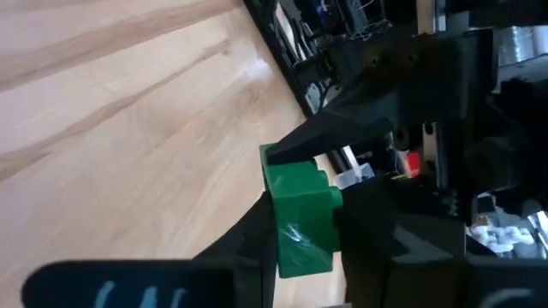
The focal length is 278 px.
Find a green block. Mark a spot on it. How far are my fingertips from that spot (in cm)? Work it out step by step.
Where the fingertips would meet: pixel (301, 203), depth: about 10.9 cm
Green block: pixel (297, 218), depth: about 8.9 cm
Forward = object depth - fingertip depth = 8.9 - 10.9 = -2.0 cm
Right of the fingertips: about -0.3 cm
Down from the fingertips: about 0.1 cm
Straight-line distance = sqrt(forward^2 + right^2 + down^2) = sqrt((-2.0)^2 + (-0.3)^2 + 0.1^2) = 2.0 cm
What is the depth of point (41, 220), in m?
0.18
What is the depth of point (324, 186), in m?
0.09
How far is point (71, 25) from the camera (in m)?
0.23
